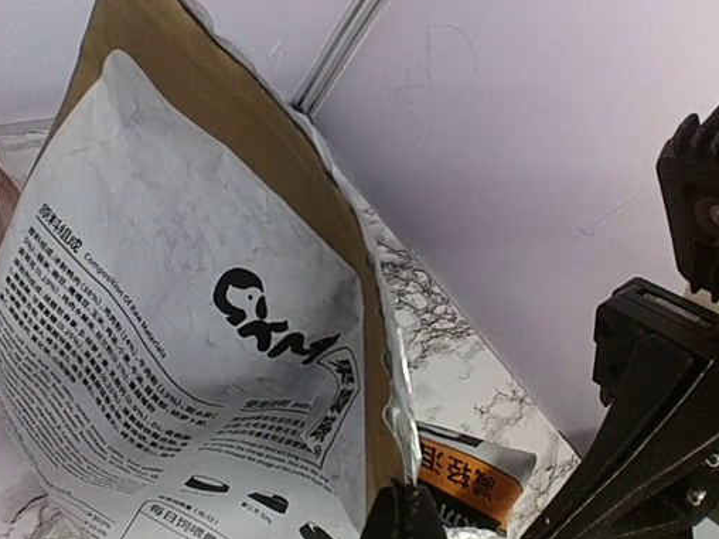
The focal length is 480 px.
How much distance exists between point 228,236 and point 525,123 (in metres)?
0.525

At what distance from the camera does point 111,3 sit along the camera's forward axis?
0.104m

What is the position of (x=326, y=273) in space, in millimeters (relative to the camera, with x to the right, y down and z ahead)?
(-8, 1, 119)

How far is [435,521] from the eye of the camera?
7.6cm

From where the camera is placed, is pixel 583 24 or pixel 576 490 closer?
pixel 576 490

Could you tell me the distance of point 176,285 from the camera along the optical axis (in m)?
0.128

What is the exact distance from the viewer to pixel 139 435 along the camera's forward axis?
14.6 cm

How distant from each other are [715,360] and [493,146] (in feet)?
1.688

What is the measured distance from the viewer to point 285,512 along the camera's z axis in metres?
0.176

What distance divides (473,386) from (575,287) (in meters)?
0.185

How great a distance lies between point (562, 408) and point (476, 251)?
0.840 ft

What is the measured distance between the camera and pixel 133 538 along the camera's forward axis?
175mm

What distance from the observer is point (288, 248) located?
118 millimetres

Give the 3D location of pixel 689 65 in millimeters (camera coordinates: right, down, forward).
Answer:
(367, -229, 411)

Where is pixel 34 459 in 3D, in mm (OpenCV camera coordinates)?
(-141, 81, 163)

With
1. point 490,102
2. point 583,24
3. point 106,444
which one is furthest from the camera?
point 490,102

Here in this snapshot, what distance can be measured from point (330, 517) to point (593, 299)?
1.615ft

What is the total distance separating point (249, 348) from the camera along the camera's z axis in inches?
5.12

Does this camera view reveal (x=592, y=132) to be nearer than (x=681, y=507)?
No

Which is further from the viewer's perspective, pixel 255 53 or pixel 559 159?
pixel 255 53

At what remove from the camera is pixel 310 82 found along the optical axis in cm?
72.3

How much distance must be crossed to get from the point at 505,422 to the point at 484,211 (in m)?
0.275

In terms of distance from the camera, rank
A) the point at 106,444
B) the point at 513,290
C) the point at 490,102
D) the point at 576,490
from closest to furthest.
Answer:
the point at 576,490 < the point at 106,444 < the point at 490,102 < the point at 513,290
